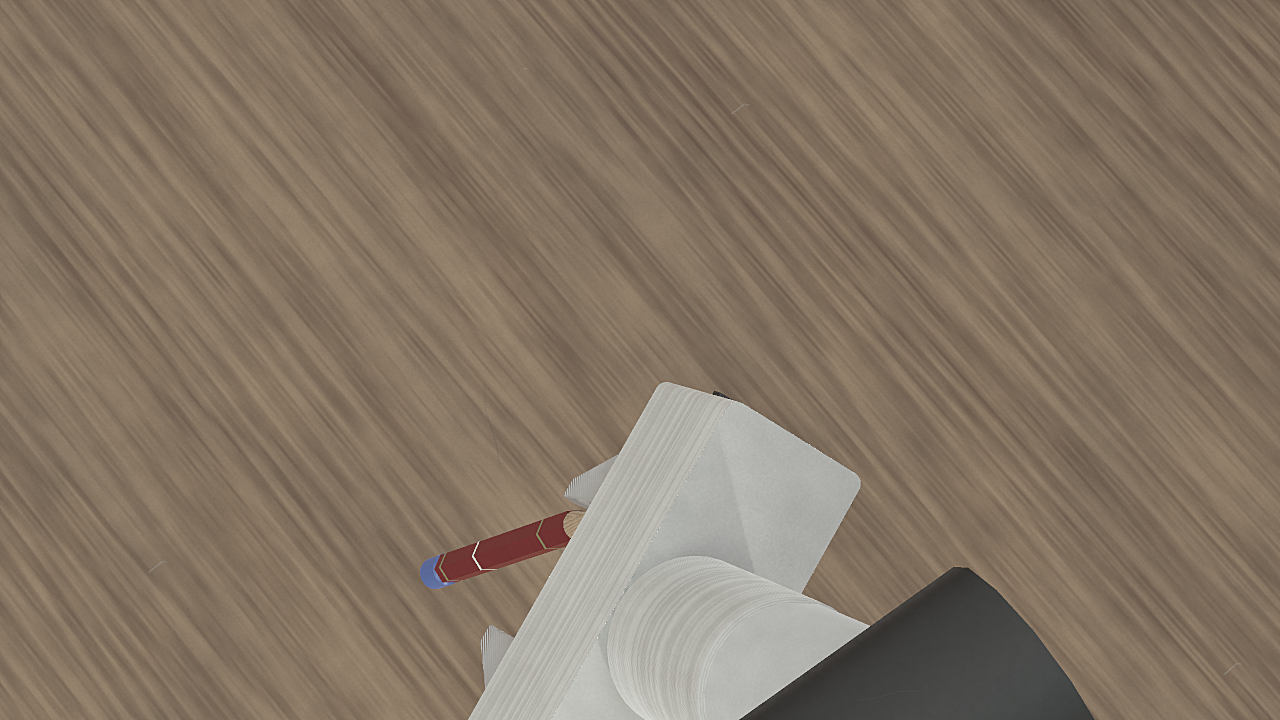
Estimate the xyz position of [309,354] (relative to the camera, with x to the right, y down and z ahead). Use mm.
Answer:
(-141, -2, 1245)

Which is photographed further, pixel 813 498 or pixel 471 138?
pixel 471 138

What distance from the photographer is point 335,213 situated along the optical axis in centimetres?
126.1

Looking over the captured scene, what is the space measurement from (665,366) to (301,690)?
204 mm

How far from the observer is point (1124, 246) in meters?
1.258

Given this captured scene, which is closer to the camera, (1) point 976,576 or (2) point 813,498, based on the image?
(1) point 976,576

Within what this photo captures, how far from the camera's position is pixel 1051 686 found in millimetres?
611

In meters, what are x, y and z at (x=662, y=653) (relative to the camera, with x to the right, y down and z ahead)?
(0.006, 0.072, 0.719)

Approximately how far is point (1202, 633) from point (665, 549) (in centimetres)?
51.2

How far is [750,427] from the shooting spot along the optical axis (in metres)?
0.767

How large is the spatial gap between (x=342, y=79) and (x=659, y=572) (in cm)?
57.0

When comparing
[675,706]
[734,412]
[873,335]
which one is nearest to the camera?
[675,706]

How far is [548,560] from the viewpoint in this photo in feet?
4.012

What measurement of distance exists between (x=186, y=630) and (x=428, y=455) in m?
0.124

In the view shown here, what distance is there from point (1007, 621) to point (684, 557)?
157 millimetres

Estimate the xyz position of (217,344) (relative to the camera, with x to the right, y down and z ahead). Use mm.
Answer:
(-180, -7, 1246)

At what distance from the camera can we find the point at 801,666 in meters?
0.656

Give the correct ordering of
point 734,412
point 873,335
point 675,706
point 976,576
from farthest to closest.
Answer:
1. point 873,335
2. point 734,412
3. point 675,706
4. point 976,576

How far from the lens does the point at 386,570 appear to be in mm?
1222

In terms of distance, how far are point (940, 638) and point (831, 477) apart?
16.0 cm

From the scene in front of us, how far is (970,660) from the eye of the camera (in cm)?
61.4

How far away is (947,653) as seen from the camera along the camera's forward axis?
2.021 feet
